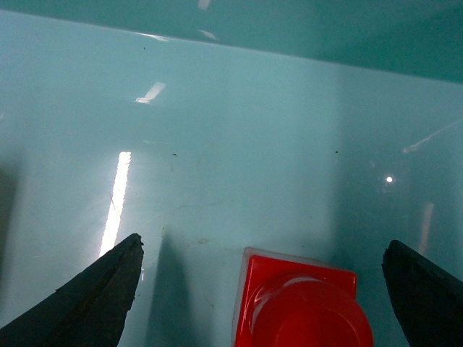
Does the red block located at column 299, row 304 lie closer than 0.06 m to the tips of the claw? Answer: Yep.
